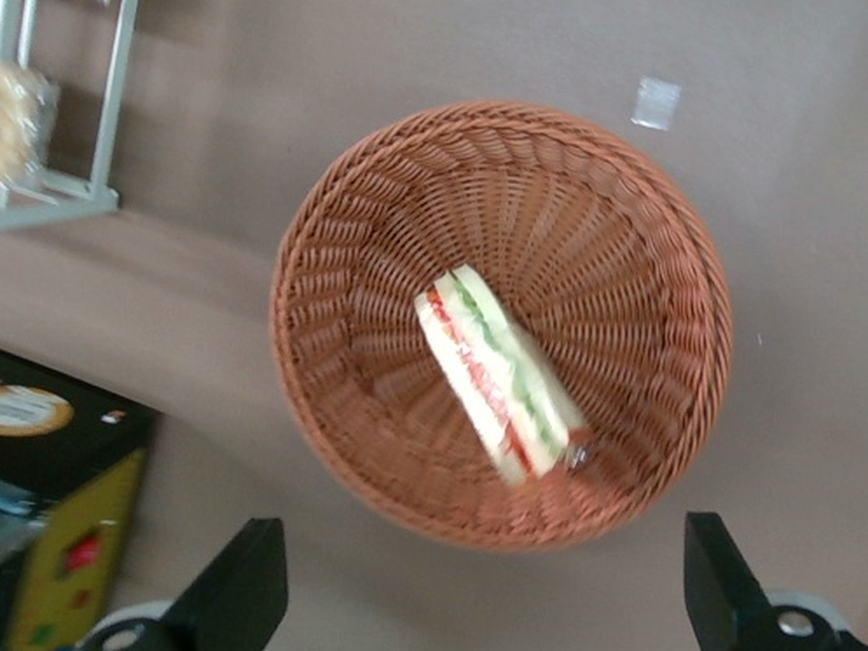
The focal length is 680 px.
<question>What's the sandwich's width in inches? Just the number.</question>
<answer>2.2</answer>
